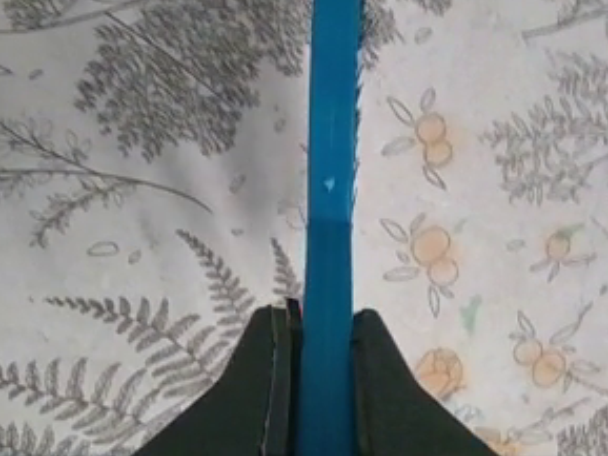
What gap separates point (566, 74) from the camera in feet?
0.92

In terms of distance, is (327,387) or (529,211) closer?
(327,387)

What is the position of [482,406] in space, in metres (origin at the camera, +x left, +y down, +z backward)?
(-0.060, 0.059, -0.301)

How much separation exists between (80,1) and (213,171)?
0.06 meters

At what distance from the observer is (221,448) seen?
0.09 m

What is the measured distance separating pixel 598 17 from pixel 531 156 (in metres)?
0.05

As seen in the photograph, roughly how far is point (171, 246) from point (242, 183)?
28mm

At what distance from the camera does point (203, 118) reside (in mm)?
265

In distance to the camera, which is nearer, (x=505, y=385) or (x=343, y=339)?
(x=343, y=339)

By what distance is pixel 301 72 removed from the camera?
0.27 metres

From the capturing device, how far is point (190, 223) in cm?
27.2

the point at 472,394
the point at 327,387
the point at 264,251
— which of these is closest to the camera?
the point at 327,387

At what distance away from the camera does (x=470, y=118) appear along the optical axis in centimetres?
27.8

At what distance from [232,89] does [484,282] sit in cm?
10.2

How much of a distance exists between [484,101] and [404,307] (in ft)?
0.23

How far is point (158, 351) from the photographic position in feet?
0.92

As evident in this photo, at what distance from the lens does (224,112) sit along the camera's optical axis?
26.6 cm

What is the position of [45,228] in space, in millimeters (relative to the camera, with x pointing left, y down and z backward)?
(75, 0, -266)

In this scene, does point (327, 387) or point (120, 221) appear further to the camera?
point (120, 221)

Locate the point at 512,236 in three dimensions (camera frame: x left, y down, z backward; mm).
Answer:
(-67, 3, -289)

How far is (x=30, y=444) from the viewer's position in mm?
279

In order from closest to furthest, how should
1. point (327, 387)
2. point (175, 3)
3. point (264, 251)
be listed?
point (327, 387) < point (175, 3) < point (264, 251)
